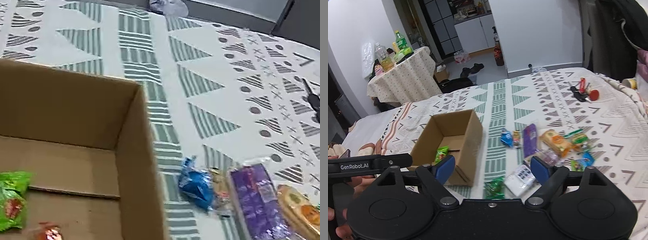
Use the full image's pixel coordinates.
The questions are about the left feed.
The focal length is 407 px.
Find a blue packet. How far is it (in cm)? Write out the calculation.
Location: (195, 185)
Opposite edges: (188, 157), (201, 209)
Size in pixels = √((201 - 188)² + (209 - 157)²) = 54 px
Actual size ≈ 6.0 cm
Distance from the camera = focal length × actual size / size in pixels = 407 × 6.0 / 54 = 45.2 cm
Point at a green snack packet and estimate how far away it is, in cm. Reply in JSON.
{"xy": [6, 202], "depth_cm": 35.7}
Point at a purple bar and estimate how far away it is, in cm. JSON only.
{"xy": [258, 202], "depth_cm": 42.5}
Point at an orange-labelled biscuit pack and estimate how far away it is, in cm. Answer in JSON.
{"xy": [306, 216], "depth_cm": 42.7}
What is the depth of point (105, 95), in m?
0.411
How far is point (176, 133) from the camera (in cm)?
51.2
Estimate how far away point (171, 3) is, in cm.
160.6
